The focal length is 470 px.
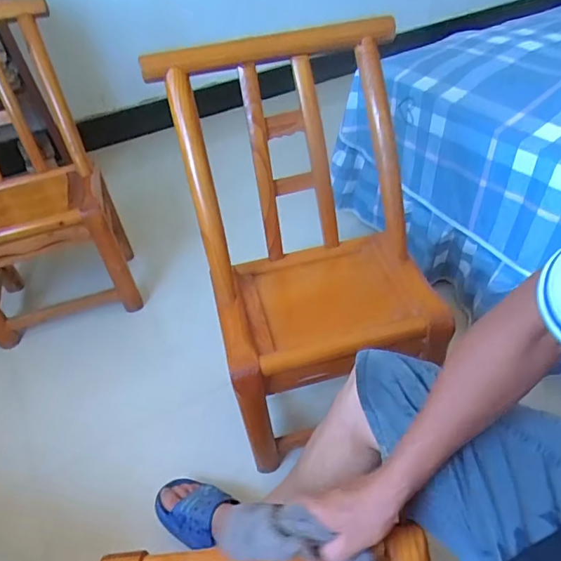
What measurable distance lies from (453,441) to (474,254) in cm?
73.9

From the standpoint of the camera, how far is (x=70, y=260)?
1423 millimetres

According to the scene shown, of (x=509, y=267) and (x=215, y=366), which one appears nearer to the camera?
(x=509, y=267)

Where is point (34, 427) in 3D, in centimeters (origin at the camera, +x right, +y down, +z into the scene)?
(-62.5, 37.7, 120.9)

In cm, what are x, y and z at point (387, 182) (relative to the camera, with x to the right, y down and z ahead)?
(18.7, -16.9, 82.3)

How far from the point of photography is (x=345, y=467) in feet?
2.051

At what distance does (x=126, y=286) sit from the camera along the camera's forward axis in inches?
49.68

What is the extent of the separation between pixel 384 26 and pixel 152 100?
49.84 inches

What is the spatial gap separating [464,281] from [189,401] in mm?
758

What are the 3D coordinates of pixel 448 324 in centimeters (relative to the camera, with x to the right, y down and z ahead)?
(28.1, 7.5, 78.1)

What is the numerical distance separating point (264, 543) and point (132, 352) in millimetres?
881

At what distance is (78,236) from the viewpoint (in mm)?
1129

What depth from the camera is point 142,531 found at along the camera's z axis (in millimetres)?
1087

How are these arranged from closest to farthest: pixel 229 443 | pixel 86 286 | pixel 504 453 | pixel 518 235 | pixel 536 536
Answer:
pixel 536 536
pixel 504 453
pixel 518 235
pixel 229 443
pixel 86 286

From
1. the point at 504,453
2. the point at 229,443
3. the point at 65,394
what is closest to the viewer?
the point at 504,453

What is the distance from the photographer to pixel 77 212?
1106 millimetres

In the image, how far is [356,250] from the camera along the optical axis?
0.961 m

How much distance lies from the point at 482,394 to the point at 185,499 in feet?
2.020

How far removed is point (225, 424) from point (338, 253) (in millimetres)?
494

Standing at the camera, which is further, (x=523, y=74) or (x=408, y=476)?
(x=523, y=74)

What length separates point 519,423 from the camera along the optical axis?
1.621 feet

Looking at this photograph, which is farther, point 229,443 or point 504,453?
point 229,443

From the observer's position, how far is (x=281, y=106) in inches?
92.20
